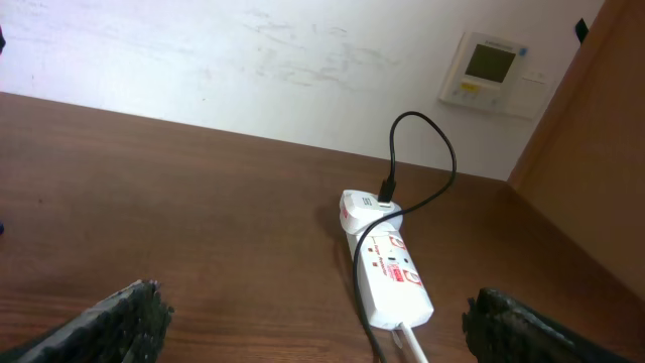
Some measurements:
The camera sees the spot at pixel (268,72) at a depth of 56.2 cm.
The range from the camera to the spot at pixel (496,226) is 53.9 cm.
Measured from the camera, the closer of the spot at pixel (143,21) and the spot at pixel (536,135) is the spot at pixel (143,21).
In the comparison between the spot at pixel (625,201) and the spot at pixel (555,217), the closer to the camera is the spot at pixel (625,201).
